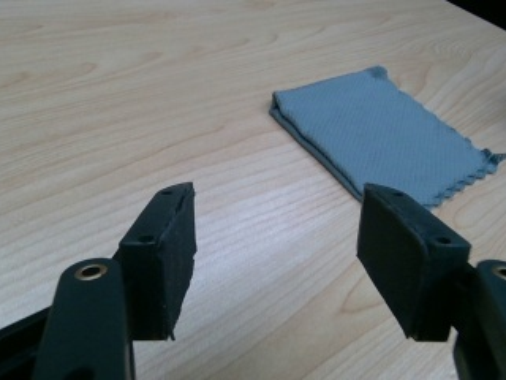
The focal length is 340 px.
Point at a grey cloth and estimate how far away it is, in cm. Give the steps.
Pixel: (369, 132)
Edges: (304, 87), (454, 192)
Size in pixels = sqrt((454 - 304)**2 + (192 - 87)**2) = 183 px
Actual size ~ 12.4 cm
Depth = focal length * actual size / size in pixels = 340 * 12.4 / 183 = 23.0 cm
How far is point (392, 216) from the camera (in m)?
0.081
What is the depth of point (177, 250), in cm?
8.2
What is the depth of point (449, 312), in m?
0.070
